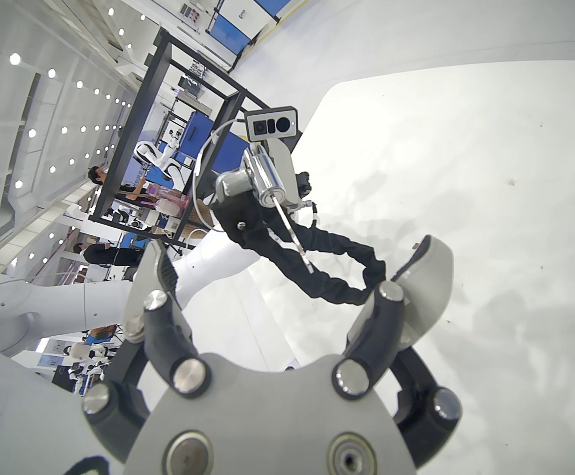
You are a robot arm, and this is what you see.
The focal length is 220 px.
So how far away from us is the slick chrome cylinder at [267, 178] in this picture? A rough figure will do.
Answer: About 5 inches
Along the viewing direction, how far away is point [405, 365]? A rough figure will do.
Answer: About 3 inches
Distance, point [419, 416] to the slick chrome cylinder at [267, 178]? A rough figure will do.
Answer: About 5 inches
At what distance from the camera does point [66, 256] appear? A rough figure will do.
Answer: About 193 inches
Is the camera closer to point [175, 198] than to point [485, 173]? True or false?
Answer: False
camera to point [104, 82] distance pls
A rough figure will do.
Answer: About 208 inches
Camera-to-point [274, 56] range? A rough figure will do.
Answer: About 149 inches
